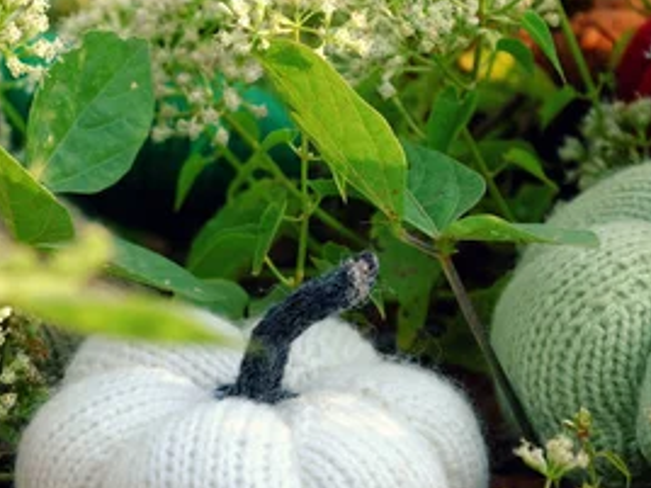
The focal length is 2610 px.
<question>I need to know if the white yarn at (253, 474) is closer than 9 inches to the camera.</question>
<answer>no</answer>
<question>Tell me how far it is between the white yarn at (253, 474) and the thin plant stem at (482, 343). Give it in inches.</question>
<answer>about 3 inches</answer>
<question>The thin plant stem at (482, 343) — depth (inches)?</question>
<answer>about 25 inches</answer>
<question>Please tell me the depth of point (341, 343) as seen from the camera. Give it in inches.</question>
<answer>about 25 inches</answer>
<question>What's the camera's distance to point (610, 413) (inches)?</question>
<answer>about 24 inches</answer>
<question>Estimate depth: point (188, 452). Give it in inches.</question>
<answer>about 23 inches</answer>
<question>In this picture, how far from the camera is point (397, 197) (inches)?</question>
<answer>about 24 inches</answer>
